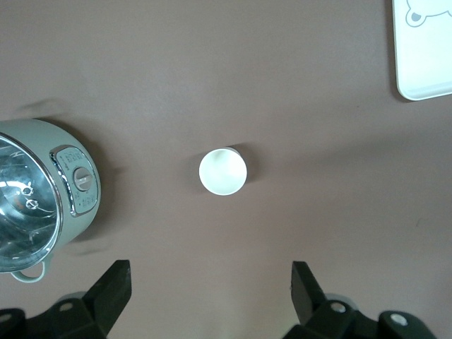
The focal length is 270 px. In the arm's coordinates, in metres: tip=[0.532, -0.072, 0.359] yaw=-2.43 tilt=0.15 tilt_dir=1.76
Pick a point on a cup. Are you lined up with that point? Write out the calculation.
Cup: at (223, 166)
Spot straight below the gripper: (236, 166)
Error right in the image ≈ -0.025 m
Error up in the image ≈ -0.001 m
Image right, in the arm's axes = (cos(yaw), sin(yaw)) = (cos(-2.43), sin(-2.43)) = (-0.757, -0.653)
Image up, in the arm's axes = (-sin(yaw), cos(yaw)) = (0.653, -0.757)
Move = error right · image right + error up · image up = -0.025 · (-0.757, -0.653) + (-0.001) · (0.653, -0.757) = (0.018, 0.017) m
Target = tip + move = (0.532, -0.072) + (0.018, 0.017) = (0.550, -0.055) m
Length of the move = √(0.018² + 0.017²) = 0.025 m
Lined up (within 0.02 m)? 0.025 ≥ 0.02, so no
